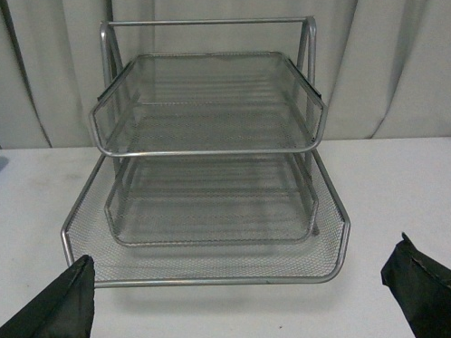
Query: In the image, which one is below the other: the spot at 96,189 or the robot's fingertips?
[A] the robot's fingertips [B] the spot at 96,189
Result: A
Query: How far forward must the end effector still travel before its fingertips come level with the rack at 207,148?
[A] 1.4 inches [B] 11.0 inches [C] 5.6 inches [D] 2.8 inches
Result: B
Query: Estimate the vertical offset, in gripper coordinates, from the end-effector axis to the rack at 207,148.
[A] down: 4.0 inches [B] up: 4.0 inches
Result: A
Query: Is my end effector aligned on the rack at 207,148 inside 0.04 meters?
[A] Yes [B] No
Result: B
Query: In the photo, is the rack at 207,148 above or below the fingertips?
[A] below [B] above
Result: B
